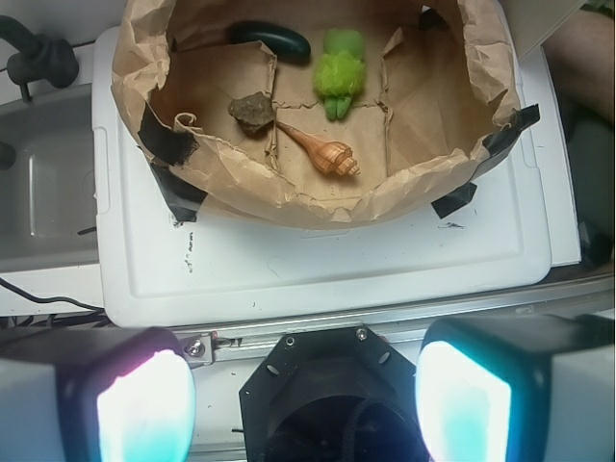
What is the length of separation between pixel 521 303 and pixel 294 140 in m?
0.26

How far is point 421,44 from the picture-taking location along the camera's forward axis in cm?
28.3

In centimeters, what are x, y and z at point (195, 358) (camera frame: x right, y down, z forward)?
(-8.6, 10.9, 27.8)

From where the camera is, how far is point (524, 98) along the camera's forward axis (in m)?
0.28

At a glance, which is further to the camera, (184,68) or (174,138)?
(184,68)

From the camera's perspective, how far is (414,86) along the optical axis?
0.28 meters

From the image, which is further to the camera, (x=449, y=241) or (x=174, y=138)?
(x=449, y=241)

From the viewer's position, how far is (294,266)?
0.922 ft

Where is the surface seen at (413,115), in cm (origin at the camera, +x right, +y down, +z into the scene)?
(10.9, -10.8, 28.1)

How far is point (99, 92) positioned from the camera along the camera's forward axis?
11.64 inches

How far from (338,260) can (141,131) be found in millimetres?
184

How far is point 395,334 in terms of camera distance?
275mm

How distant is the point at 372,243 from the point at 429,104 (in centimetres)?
13.6

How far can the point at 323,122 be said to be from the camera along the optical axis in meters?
0.28

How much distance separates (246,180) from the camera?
0.17 meters

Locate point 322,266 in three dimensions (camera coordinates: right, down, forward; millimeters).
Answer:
(27, 27, 281)

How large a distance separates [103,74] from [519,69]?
0.41m

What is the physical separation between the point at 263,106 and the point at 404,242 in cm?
17.1

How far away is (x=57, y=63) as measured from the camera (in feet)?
0.94

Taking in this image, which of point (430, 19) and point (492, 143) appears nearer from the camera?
point (492, 143)
